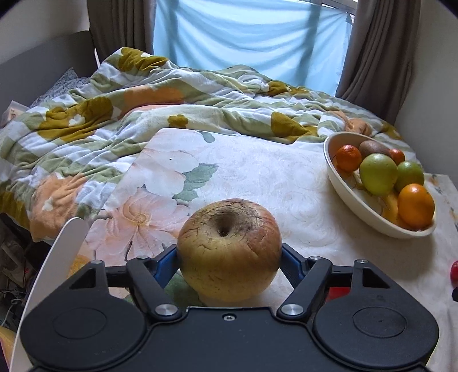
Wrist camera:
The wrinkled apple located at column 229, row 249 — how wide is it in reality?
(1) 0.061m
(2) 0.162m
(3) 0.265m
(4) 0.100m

1

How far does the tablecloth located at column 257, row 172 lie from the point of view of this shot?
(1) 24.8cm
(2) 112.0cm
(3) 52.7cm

1

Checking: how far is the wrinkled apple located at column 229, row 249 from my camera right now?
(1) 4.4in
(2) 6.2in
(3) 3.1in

1

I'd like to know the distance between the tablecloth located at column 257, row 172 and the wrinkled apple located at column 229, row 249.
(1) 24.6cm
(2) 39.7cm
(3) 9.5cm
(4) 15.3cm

4

